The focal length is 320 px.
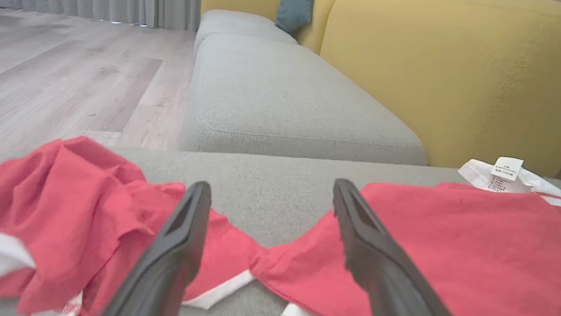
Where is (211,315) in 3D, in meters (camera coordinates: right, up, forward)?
(-0.050, -0.115, 0.226)

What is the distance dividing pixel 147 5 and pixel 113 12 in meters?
0.365

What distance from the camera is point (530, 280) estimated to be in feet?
0.887

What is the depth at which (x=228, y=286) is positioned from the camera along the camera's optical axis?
239mm

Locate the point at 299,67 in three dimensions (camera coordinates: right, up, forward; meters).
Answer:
(0.065, 0.305, 1.068)

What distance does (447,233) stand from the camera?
305 millimetres

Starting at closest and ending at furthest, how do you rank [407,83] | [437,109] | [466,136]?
[466,136] → [437,109] → [407,83]

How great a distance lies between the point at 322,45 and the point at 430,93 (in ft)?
3.022

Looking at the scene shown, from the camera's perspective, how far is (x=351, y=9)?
4.285 feet

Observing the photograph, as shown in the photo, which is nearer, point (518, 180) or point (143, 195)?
point (143, 195)

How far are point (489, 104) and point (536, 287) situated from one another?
0.500m

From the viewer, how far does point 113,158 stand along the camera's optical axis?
30.1cm

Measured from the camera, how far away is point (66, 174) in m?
0.242

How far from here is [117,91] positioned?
1.569m

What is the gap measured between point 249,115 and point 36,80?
148.6cm

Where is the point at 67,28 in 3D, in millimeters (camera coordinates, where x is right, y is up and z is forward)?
(-1829, 1122, 2617)

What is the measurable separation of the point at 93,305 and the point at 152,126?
3.924 feet

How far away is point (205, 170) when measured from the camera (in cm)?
40.5

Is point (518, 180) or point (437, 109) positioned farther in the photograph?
point (437, 109)

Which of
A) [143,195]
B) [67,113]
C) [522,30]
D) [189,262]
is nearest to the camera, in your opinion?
[189,262]

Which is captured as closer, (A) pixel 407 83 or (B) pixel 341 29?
(A) pixel 407 83

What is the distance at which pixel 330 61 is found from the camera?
1.484 meters

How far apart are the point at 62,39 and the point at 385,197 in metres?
2.794
